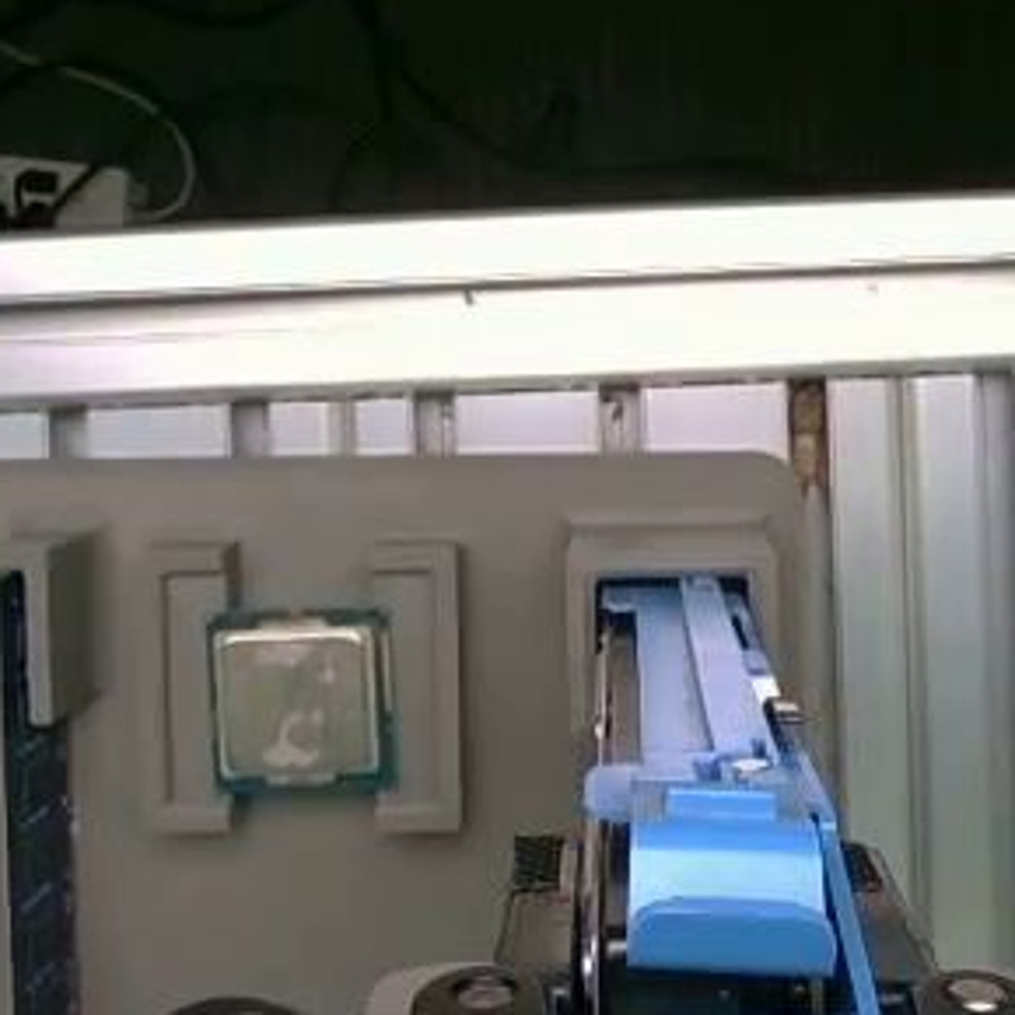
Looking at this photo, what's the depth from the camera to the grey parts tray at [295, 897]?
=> 29.4 cm
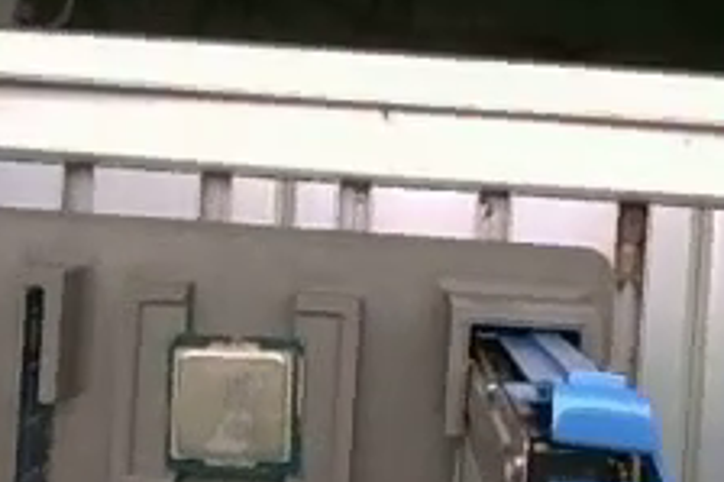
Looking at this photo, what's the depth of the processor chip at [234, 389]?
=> 34.8 cm
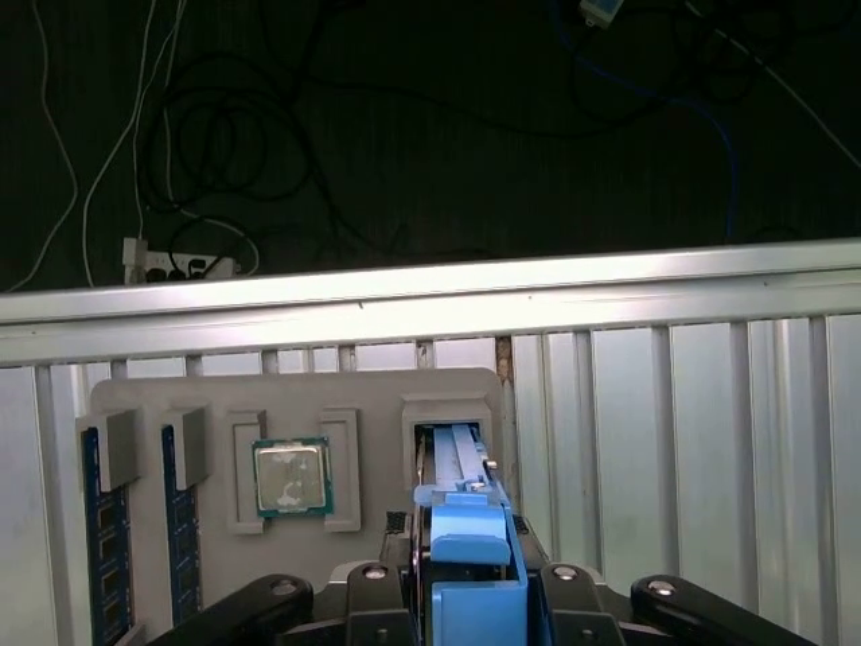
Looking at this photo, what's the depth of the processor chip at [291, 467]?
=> 25.5 cm
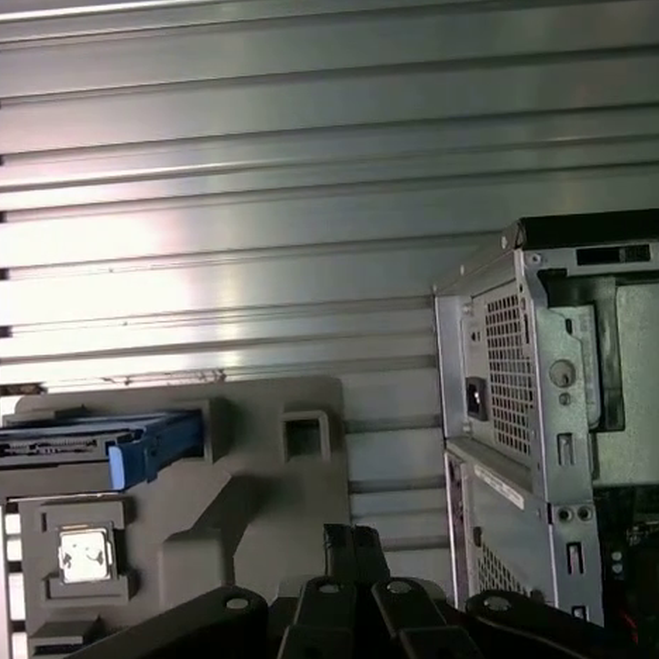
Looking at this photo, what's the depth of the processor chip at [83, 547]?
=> 35.3 cm
